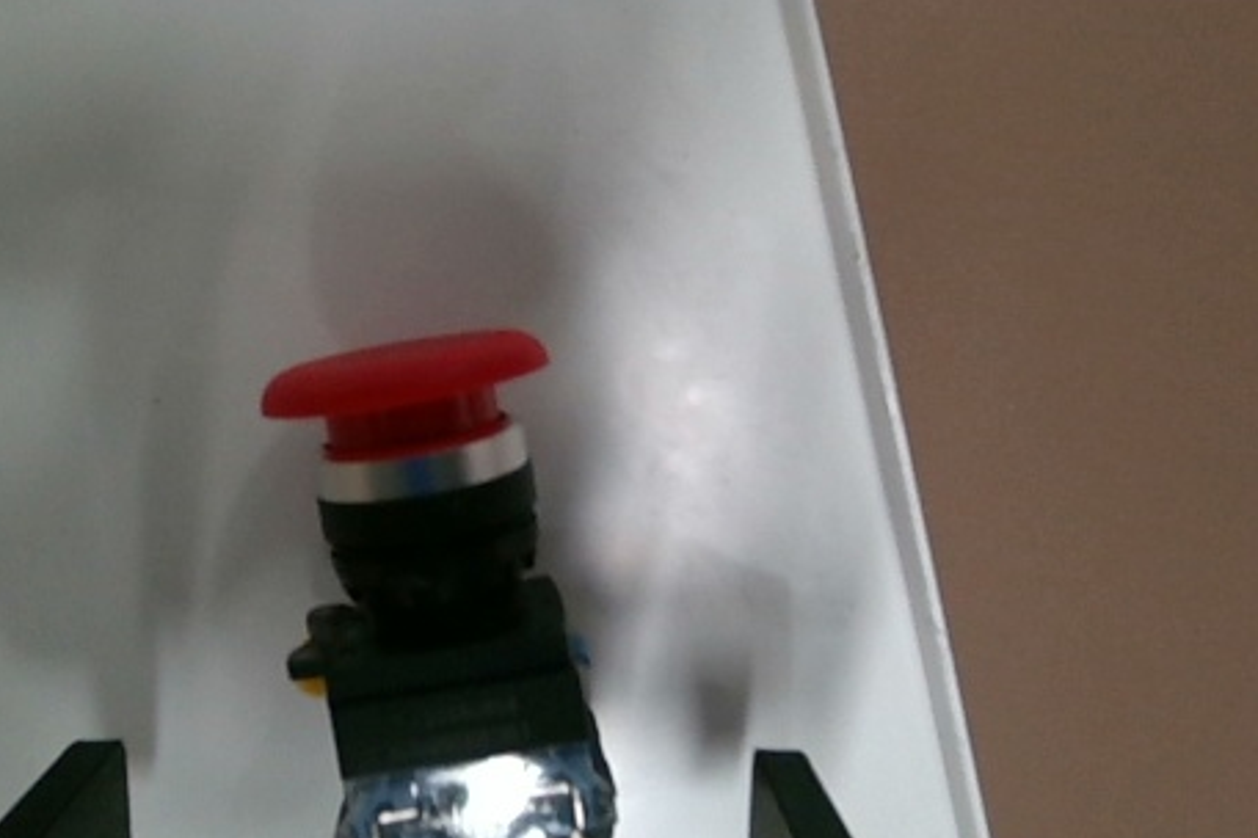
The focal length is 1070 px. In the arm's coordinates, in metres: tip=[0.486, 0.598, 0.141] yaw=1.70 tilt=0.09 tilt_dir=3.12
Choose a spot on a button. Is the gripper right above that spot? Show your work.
Button: pixel (431, 632)
Going straight down, the gripper lands at: (449, 775)
Offset right in the picture ≈ 0.000 m
Offset up in the picture ≈ 0.028 m
Picture right, in the arm's axes = (cos(yaw), sin(yaw)) = (cos(1.70), sin(1.70)) = (-0.129, 0.992)
Picture up, in the arm's axes = (-sin(yaw), cos(yaw)) = (-0.992, -0.129)
Move = offset right * picture right + offset up * picture up = 0.000 * (-0.129, 0.992) + 0.028 * (-0.992, -0.129) = (-0.028, -0.004) m
New position = tip + move = (0.486, 0.598) + (-0.028, -0.004) = (0.458, 0.594) m
Distance to move = sqrt((-0.028)^2 + (-0.004)^2) = 0.028 m
Lined up (within 0.02 m)? 0.028 >= 0.02, so no
